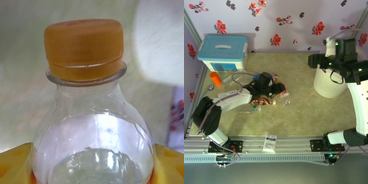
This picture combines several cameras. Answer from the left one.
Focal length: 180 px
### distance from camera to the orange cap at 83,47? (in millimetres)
63 mm

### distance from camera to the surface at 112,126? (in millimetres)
77 mm

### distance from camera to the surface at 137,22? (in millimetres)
326 mm

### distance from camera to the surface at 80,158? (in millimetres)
75 mm

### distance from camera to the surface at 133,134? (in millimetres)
78 mm

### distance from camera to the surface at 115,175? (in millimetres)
74 mm

